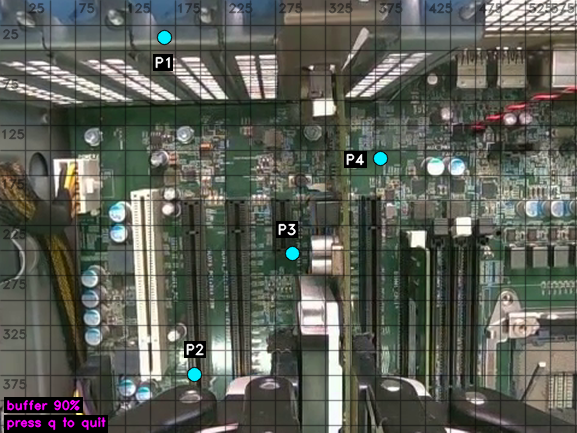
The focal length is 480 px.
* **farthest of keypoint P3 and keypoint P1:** keypoint P3
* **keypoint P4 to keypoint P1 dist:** 13 centimetres
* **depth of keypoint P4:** 22 centimetres
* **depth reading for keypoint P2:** 23 centimetres
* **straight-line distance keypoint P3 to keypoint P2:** 7 centimetres
